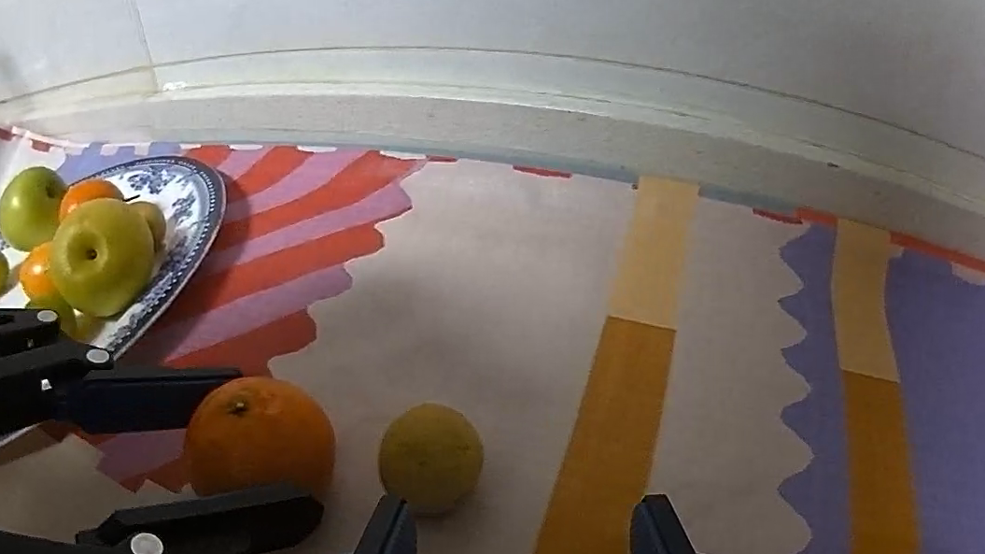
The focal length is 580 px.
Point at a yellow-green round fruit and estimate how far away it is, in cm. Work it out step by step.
Pixel: (430, 456)
Endpoints: (393, 421), (468, 496)
Size in pixels = √((468 - 393)² + (496 - 421)²) = 106 px
Actual size ≈ 2.7 cm
Depth = focal length × actual size / size in pixels = 580 × 2.7 / 106 = 14.8 cm
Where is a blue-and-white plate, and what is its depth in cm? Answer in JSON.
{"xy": [193, 244], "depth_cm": 21.5}
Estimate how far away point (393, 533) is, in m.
0.104
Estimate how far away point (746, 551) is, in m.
0.139
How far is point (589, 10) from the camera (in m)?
0.203
